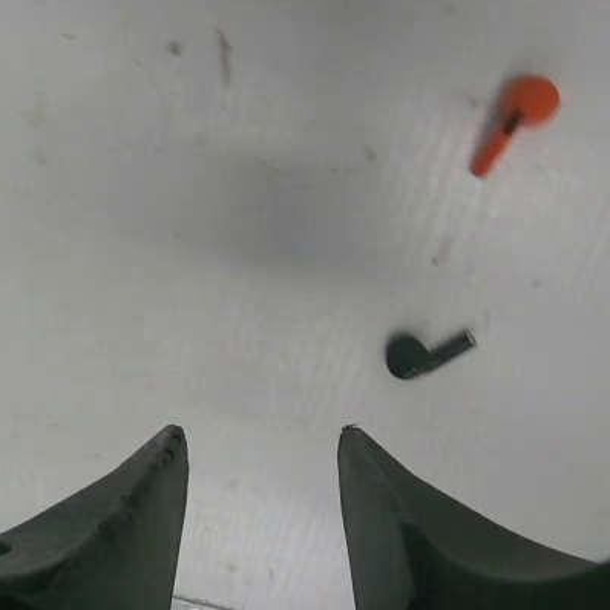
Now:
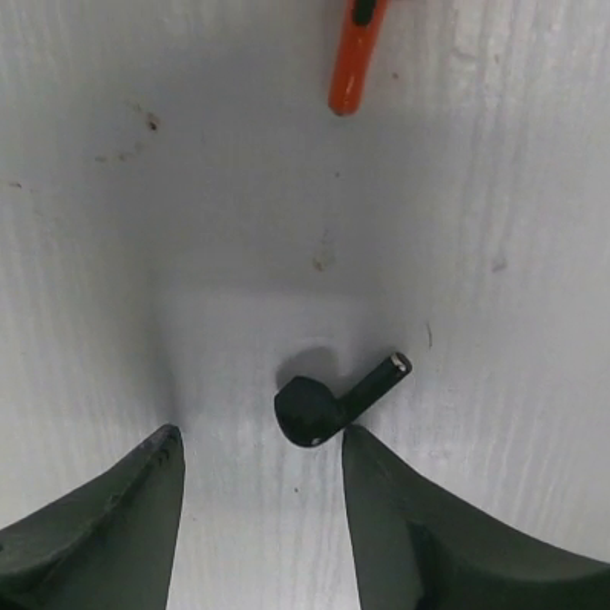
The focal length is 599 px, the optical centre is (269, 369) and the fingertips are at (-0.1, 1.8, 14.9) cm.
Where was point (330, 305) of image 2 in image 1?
[436, 287]
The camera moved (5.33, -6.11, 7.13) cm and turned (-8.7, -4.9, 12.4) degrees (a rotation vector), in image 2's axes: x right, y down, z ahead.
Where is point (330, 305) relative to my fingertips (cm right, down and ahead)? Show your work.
Match in image 1: (436, 287)
Lens distortion: small
With the camera's turn undone = (436, 287) rotated by (8.7, 4.9, -12.4) degrees = (467, 146)
Shift in y = 146 - 305 = -159 px
Pixels from centre = 146 - 369 = -223 px
Depth = (focal length * move down - pixels from centre * move ahead) / shift = (599 * (-6.11) - (-223) * 7.13) / (-159) = (-3659.89 - (-1589.99)) / (-159) = -2069.9 / (-159) = 13.0 cm
Right of the camera = (x - centre x) * depth / focal length = (330 - 269) * 13.0 / 599 = 1.3 cm
Down from the camera = (y - centre y) * depth / focal length = (305 - 369) * 13.0 / 599 = -1.4 cm
Offset = (right, down, depth) - fingertips = (1.3, -1.4, 13.0) - (-0.1, 1.8, 14.9) = (1.4, -3.2, -1.9) cm
Between the fingers? no
